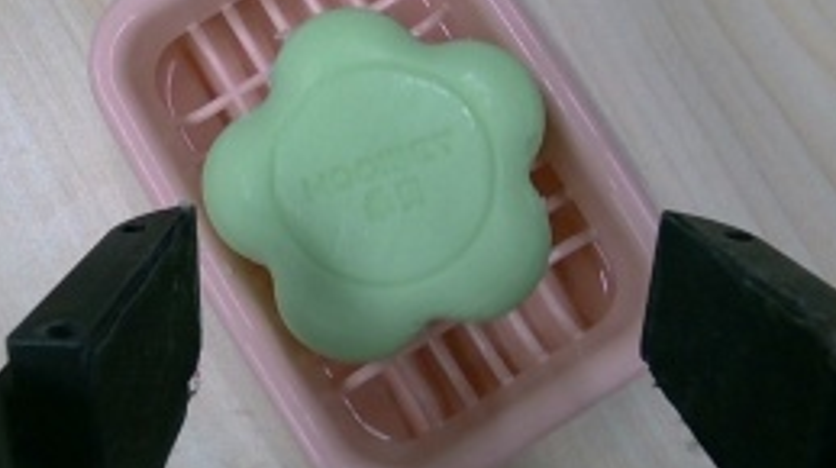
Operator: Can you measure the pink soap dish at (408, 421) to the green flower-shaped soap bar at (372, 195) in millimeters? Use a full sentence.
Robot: A string stretched from the pink soap dish at (408, 421) to the green flower-shaped soap bar at (372, 195) would measure 58 millimeters.
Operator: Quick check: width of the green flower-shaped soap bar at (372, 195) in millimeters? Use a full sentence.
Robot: The green flower-shaped soap bar at (372, 195) measures 57 millimeters across.
